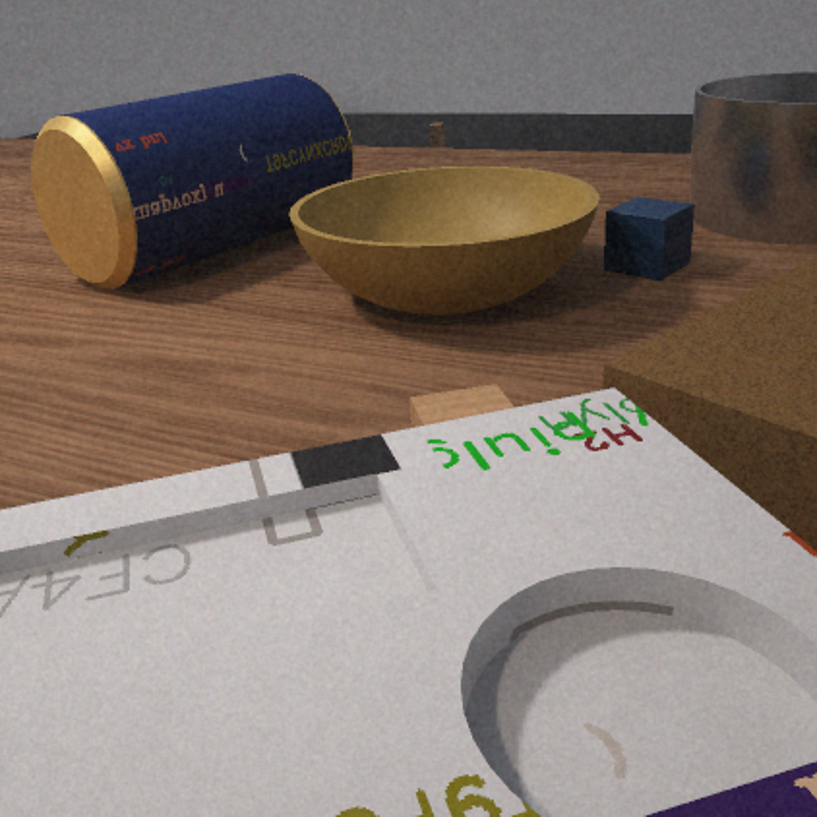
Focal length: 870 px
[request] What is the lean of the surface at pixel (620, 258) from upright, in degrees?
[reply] 0 degrees.
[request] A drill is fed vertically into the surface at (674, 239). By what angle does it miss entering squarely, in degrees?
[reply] 90 degrees.
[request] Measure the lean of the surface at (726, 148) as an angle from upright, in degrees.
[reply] 1 degree.
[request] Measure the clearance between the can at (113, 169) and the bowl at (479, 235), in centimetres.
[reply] 3.4 centimeters.
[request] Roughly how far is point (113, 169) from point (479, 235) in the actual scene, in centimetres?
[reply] 13.6 centimeters.
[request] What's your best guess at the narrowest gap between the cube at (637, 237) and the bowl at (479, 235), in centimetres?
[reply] 1.0 centimeters.
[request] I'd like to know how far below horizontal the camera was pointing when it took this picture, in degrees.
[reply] 28 degrees.
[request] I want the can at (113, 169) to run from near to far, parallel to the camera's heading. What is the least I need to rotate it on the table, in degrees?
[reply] 42 degrees.
